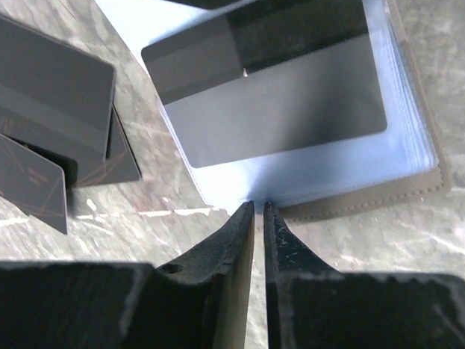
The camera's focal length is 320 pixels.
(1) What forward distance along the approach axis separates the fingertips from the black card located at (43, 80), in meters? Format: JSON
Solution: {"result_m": 0.060}
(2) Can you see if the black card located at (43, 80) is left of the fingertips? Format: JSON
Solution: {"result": true}
